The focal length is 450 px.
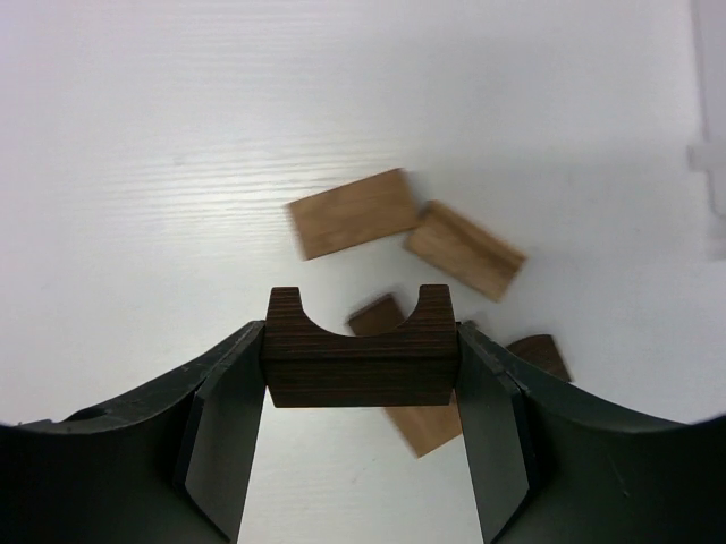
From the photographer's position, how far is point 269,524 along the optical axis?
27.4 centimetres

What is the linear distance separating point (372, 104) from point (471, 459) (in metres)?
0.183

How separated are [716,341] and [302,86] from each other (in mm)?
269

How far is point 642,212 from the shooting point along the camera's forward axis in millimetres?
240

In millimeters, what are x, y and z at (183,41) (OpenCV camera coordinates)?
(-94, -122, 236)

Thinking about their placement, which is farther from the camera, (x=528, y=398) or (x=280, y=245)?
(x=280, y=245)

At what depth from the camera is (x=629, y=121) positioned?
0.233 m

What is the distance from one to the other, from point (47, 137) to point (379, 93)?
18.5cm

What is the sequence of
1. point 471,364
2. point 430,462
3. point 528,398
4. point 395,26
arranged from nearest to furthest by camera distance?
point 528,398, point 471,364, point 395,26, point 430,462

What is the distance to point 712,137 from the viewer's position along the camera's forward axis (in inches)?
9.10

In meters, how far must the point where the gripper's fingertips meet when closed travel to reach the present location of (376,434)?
0.138

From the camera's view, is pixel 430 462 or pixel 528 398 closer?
pixel 528 398

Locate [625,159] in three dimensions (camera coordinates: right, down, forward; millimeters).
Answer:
(142, -59, 236)

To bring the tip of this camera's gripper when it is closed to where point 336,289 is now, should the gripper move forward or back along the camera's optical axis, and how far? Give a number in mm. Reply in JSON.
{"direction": "forward", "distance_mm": 102}

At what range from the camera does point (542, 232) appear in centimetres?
24.3

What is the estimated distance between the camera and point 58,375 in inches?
10.42

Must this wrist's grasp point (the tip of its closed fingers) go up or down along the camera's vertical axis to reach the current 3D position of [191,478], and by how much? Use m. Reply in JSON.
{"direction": "down", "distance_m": 0.018}

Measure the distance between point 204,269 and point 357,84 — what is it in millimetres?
132

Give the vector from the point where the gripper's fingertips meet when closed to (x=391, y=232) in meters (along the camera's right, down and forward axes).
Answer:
(0.016, -0.039, 0.069)

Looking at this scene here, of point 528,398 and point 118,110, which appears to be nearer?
point 528,398

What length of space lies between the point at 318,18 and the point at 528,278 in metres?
0.179

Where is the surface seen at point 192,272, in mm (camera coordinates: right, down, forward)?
(-95, 1, 253)

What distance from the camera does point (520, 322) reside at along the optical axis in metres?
0.250

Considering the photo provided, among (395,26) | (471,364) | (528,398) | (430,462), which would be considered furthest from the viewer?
(430,462)

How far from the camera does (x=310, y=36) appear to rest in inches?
9.18

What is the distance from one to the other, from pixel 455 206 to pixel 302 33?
0.401ft

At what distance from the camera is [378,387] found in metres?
0.137
